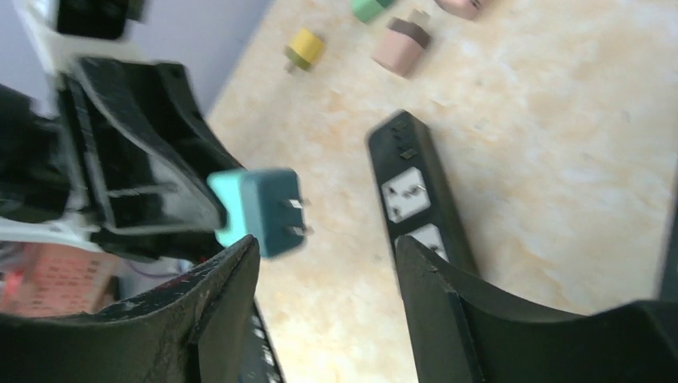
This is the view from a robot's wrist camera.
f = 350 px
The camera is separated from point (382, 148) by 30 centimeters.
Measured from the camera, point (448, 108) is 30 centimeters away.
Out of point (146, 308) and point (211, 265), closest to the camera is point (146, 308).
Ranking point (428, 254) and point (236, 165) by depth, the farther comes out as point (236, 165).
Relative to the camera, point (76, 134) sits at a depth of 19 centimeters.
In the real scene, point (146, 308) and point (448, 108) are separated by 28 centimeters, point to point.
